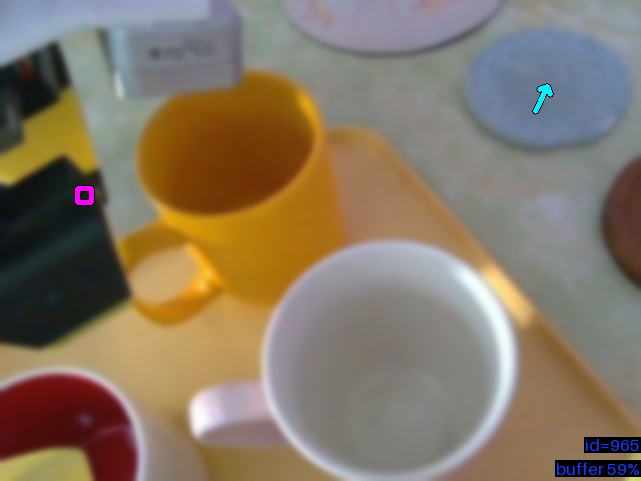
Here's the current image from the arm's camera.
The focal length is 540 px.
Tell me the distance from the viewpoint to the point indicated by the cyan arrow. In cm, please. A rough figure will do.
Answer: Around 35 cm.
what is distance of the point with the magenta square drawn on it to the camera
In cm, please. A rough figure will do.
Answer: Around 17 cm.
